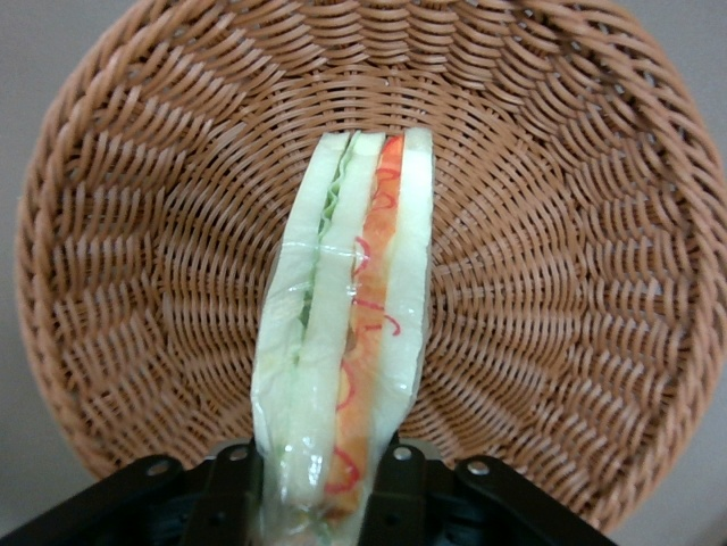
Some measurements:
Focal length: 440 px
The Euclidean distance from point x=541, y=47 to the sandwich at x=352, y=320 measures 124mm.
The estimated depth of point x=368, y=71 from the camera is 198mm.
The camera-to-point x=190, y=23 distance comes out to 161mm.
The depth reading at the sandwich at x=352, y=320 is 134mm.
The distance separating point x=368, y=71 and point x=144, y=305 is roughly 159mm.
